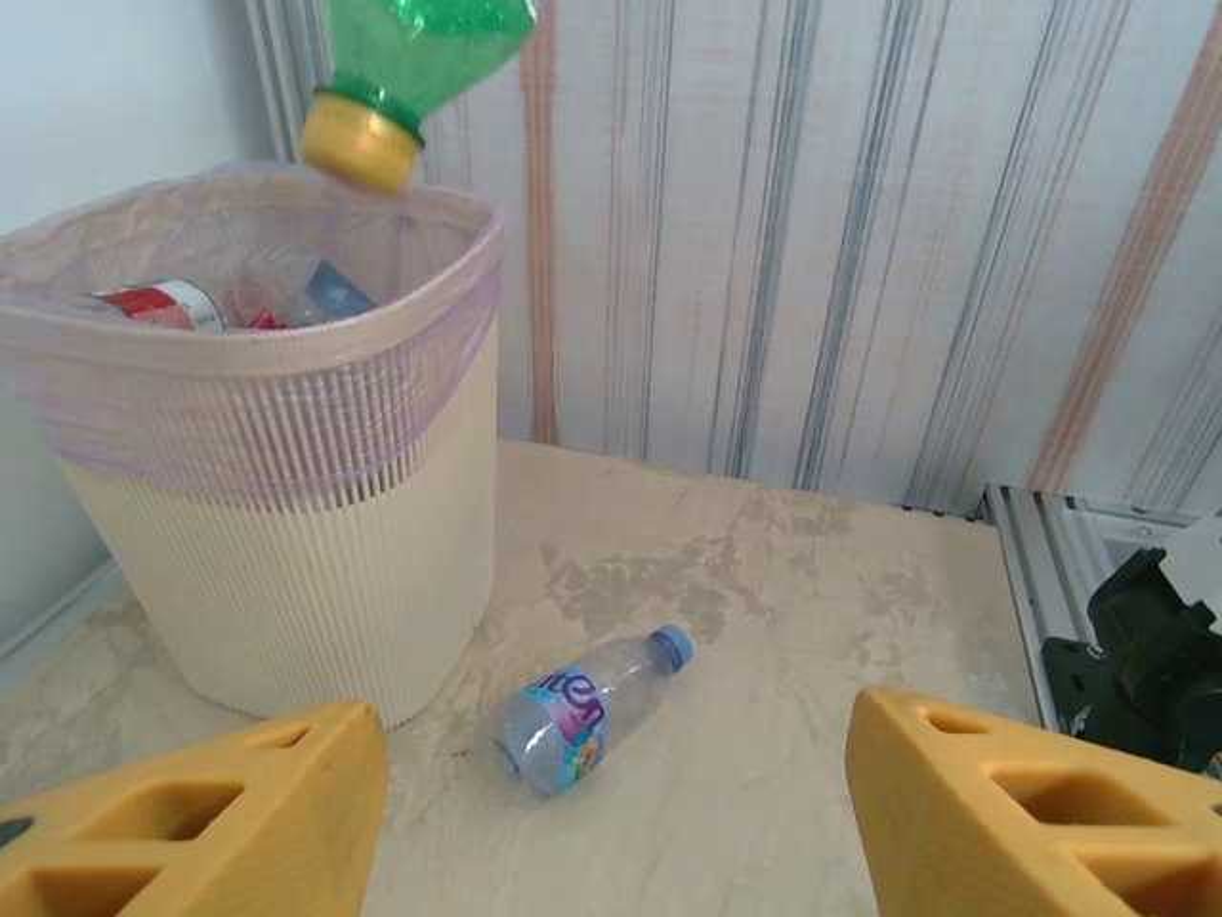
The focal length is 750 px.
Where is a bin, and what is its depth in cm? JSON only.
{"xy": [281, 486], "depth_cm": 36.0}
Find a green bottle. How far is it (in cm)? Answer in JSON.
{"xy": [409, 56], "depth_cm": 20.5}
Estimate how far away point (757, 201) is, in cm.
67.2
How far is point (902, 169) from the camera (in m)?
0.626
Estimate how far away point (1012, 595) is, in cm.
62.1
